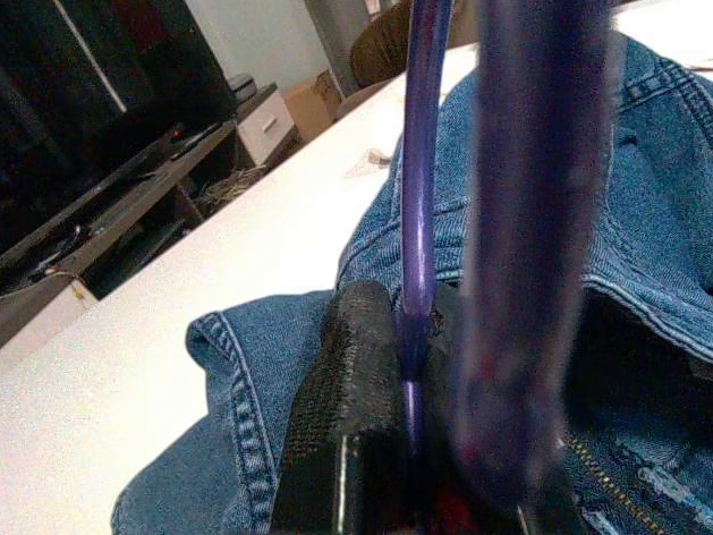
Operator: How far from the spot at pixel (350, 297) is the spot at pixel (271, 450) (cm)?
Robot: approx. 6.4 centimetres
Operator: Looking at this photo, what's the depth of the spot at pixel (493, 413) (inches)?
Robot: approx. 2.5 inches
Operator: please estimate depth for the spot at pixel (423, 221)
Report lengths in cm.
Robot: approx. 7.6 centimetres
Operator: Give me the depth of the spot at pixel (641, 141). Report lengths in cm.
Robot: approx. 20.9 centimetres
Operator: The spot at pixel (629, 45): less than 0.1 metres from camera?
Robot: no
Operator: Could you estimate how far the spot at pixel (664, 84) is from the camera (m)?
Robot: approx. 0.209 metres
